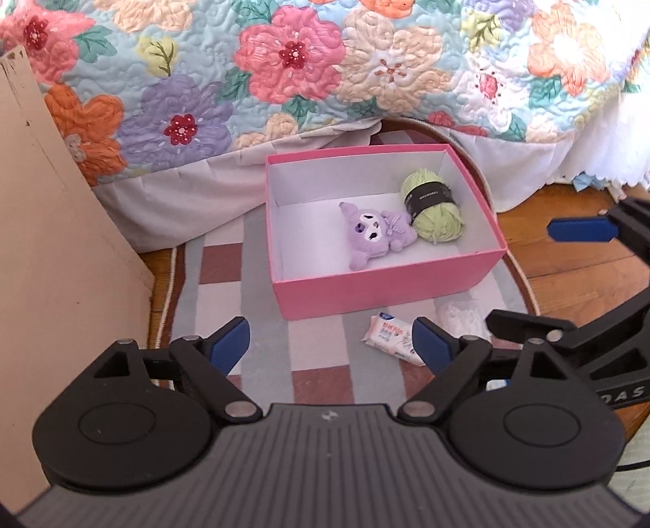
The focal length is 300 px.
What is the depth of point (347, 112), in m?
0.431
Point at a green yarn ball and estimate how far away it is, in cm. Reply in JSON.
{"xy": [435, 207], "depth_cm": 41.2}
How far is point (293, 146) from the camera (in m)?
0.455
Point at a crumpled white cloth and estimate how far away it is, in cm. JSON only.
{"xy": [463, 317], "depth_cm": 36.6}
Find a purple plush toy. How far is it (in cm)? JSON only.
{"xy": [376, 238], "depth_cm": 42.0}
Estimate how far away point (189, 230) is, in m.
0.443
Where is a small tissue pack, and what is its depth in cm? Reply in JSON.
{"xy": [390, 335], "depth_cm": 35.6}
